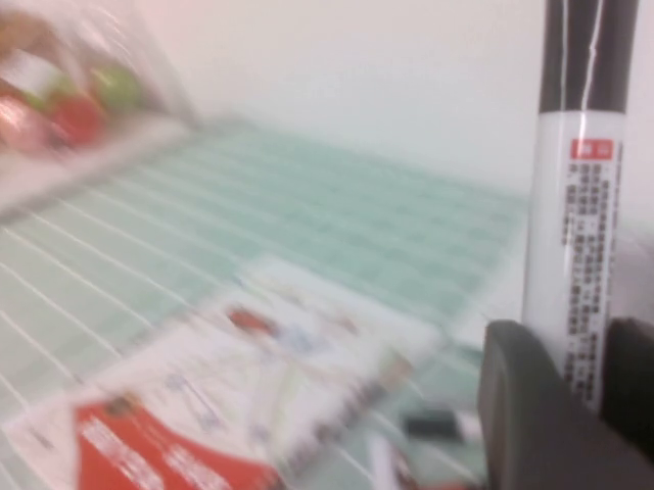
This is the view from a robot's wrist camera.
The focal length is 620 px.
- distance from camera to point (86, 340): 23 inches
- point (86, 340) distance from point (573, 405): 22 inches
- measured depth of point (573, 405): 3 inches
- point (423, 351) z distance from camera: 20 inches
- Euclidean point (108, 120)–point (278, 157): 17 inches
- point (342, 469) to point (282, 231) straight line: 14 inches
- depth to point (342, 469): 16 inches
